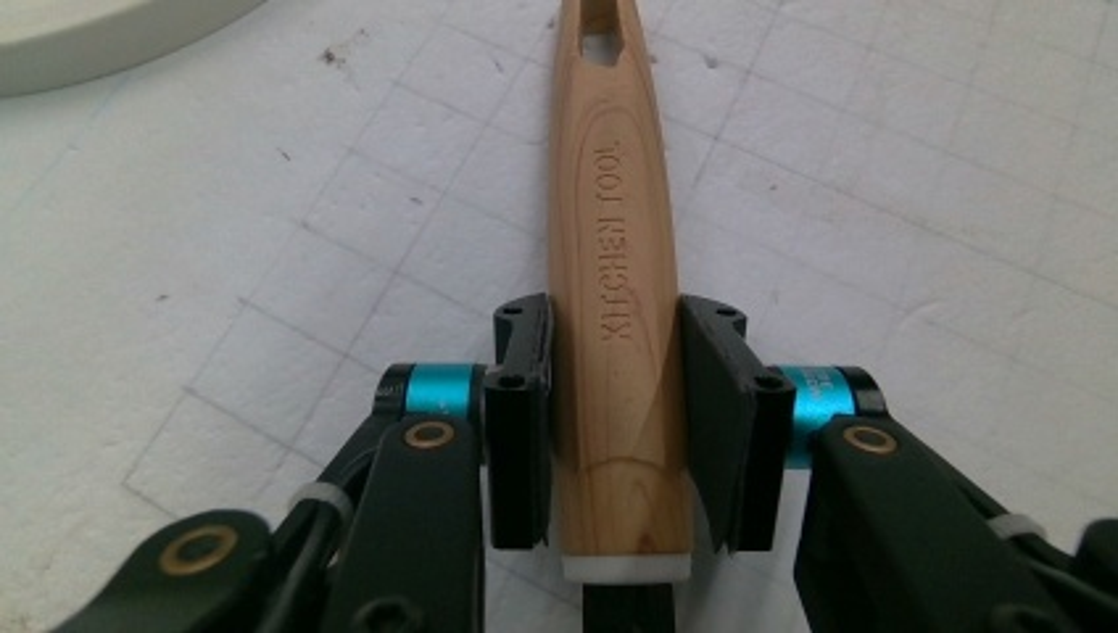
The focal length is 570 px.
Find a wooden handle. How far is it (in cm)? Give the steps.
Position in the image: (610, 249)
Endpoints: (551, 294), (675, 287)
Apparent size = √((675 − 551)² + (294 − 287)²) = 124 px
True size ≈ 2.0 cm
Depth = focal length × true size / apparent size = 570 × 2.0 / 124 = 9.2 cm
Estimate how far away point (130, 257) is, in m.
0.120
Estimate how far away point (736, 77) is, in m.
0.132
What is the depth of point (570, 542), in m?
0.081
